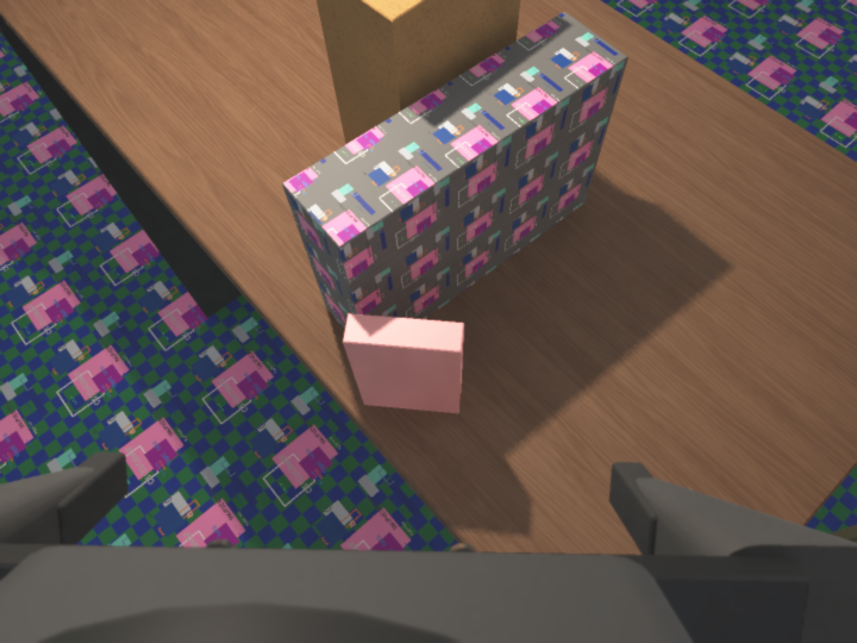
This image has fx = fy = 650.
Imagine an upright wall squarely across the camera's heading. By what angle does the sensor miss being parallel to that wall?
Around 63°
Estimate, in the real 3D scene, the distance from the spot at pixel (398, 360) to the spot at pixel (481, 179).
Around 13.6 cm
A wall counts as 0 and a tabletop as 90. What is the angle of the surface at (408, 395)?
Around 0°
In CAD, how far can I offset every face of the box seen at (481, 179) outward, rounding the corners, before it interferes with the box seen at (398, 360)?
Around 1.9 cm
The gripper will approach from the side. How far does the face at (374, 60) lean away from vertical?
Around 0°
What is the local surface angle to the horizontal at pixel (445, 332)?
Around 0°
